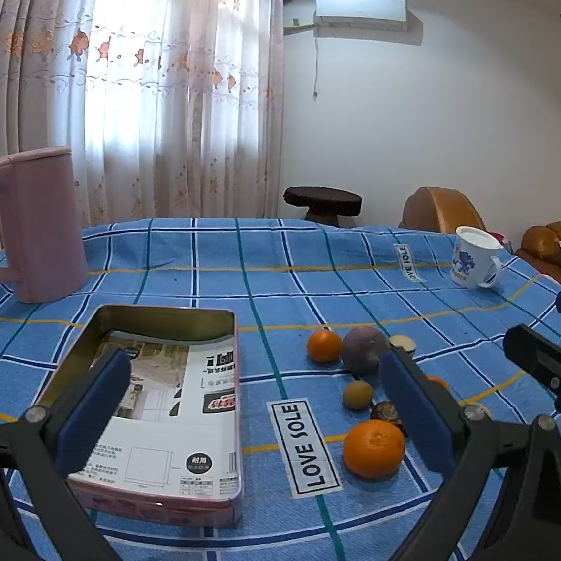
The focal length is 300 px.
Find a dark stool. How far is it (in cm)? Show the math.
Location: (327, 203)
Edge pixels: (283, 197), (360, 212)
Size in the image = √((360 - 283)² + (212 - 197)²) = 78 px
Actual size ≈ 58.7 cm
Depth = focal length · actual size / size in the image = 300 · 58.7 / 78 = 225.8 cm
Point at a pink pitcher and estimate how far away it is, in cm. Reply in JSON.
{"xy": [40, 230], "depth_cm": 33.2}
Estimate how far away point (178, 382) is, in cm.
25.8
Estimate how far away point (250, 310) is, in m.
0.38
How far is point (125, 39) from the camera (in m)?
0.93
